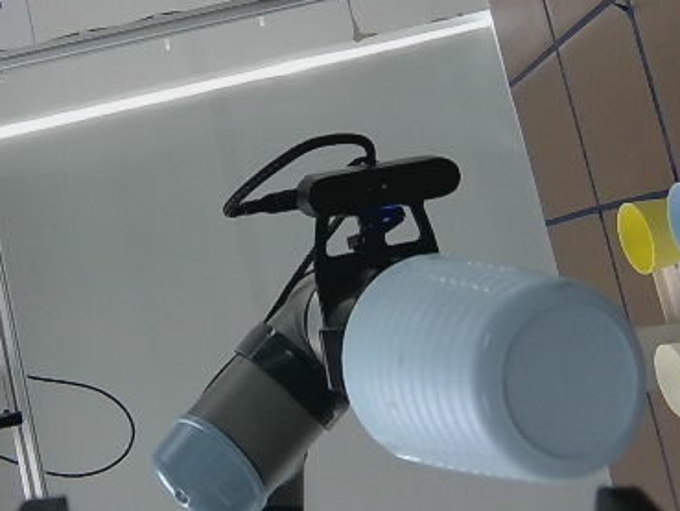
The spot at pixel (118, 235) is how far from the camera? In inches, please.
Its depth is about 96.3 inches.
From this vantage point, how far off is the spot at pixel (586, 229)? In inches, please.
Looks like 50.2 inches.
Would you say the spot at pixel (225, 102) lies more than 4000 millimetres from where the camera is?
No
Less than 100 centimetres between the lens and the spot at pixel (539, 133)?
No
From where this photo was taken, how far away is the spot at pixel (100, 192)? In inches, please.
I'd estimate 96.5 inches.
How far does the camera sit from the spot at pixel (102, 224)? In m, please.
Its depth is about 2.447 metres.
